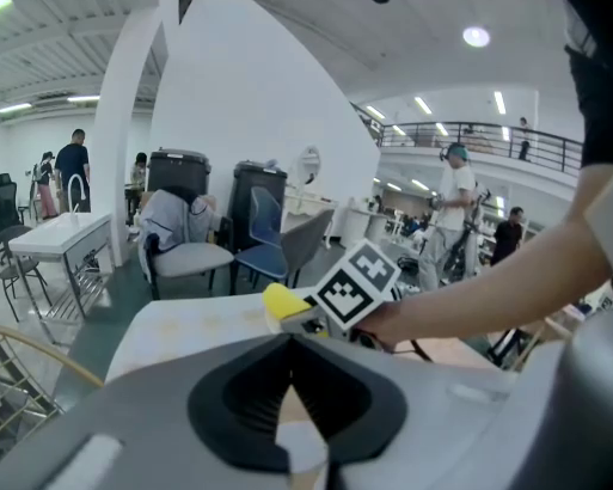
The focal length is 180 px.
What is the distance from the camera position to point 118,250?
1068 mm

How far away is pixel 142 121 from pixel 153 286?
464.0 centimetres

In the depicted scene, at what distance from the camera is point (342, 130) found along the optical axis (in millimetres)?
2822

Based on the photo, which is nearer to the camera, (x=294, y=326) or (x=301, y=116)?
(x=294, y=326)

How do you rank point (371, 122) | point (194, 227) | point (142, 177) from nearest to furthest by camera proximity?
point (194, 227)
point (142, 177)
point (371, 122)

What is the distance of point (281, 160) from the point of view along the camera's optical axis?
2423 millimetres

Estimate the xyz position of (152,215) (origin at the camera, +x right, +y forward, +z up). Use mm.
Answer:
(-803, 743, 158)

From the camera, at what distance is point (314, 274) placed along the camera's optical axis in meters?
2.054

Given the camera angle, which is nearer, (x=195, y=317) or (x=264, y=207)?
(x=195, y=317)

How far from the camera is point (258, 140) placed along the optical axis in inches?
84.10

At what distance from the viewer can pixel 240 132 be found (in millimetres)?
1973

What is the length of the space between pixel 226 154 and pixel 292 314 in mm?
2320

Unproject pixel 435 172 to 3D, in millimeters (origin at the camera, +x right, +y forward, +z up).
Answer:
(3758, 4494, 2066)

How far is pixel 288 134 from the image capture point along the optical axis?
91.92 inches

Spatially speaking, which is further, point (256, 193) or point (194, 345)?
point (256, 193)

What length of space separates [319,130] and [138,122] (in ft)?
13.457

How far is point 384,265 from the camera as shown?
0.709ft

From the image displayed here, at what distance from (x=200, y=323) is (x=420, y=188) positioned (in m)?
8.314

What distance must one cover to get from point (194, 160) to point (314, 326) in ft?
5.527

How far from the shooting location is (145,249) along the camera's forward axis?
61.0 cm

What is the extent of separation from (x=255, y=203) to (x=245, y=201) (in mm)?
452

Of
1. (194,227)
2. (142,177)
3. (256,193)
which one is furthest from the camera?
(142,177)

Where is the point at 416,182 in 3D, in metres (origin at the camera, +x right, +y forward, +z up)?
(4.234, 6.241, 2.379)
